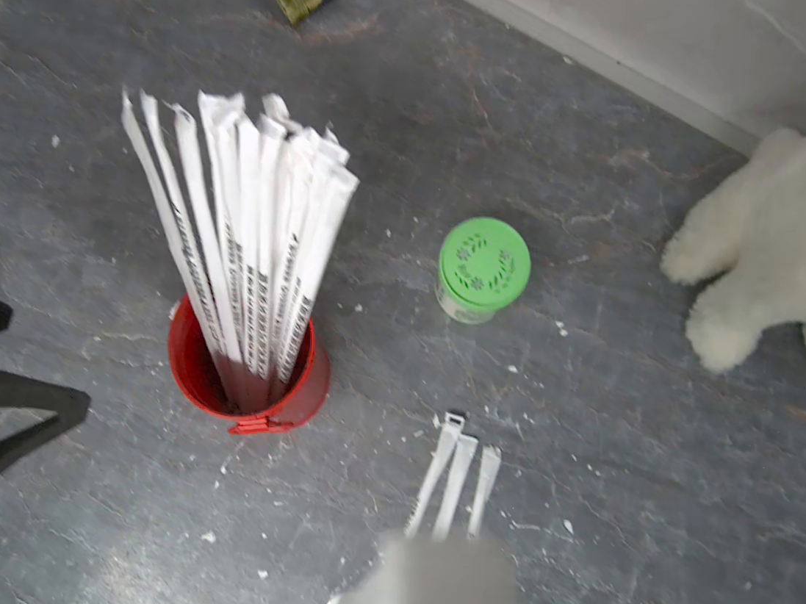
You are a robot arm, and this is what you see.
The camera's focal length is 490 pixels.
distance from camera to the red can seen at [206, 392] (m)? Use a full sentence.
The camera is separated from the red can seen at [206, 392] by 0.357 metres.
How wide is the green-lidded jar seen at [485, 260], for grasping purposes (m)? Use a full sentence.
The physical width of the green-lidded jar seen at [485, 260] comes out to 0.067 metres.
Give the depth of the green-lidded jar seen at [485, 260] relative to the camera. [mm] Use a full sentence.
The green-lidded jar seen at [485, 260] sits 375 millimetres from the camera.
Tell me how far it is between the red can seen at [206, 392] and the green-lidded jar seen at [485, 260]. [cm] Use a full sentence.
distance from the red can seen at [206, 392] to the green-lidded jar seen at [485, 260] is roughly 22.7 centimetres
